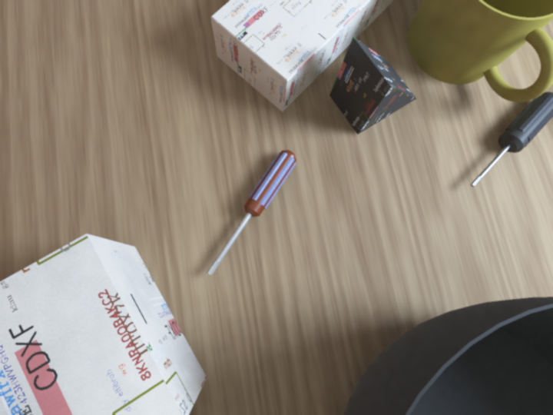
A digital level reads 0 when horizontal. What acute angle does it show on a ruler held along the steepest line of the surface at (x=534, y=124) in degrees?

7

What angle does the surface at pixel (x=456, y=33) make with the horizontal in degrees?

89

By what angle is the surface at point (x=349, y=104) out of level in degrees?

90

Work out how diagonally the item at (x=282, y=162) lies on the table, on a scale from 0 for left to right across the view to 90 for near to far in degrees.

57

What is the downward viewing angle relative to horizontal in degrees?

78

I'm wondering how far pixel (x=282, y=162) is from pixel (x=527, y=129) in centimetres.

19.8

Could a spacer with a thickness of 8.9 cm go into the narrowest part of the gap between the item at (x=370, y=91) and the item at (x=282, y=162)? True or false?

false

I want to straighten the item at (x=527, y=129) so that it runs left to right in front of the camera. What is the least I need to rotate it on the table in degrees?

44

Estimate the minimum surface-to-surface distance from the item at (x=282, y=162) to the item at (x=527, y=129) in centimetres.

13.9

